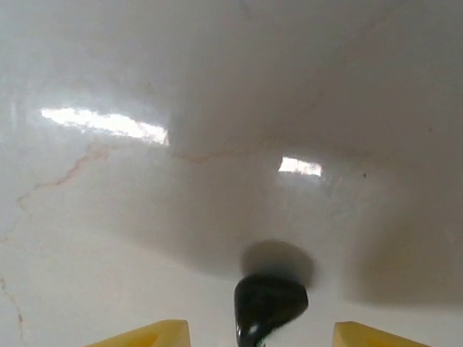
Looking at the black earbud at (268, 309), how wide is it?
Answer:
About 1.7 cm.
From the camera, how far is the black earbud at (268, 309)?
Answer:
About 9.4 cm.
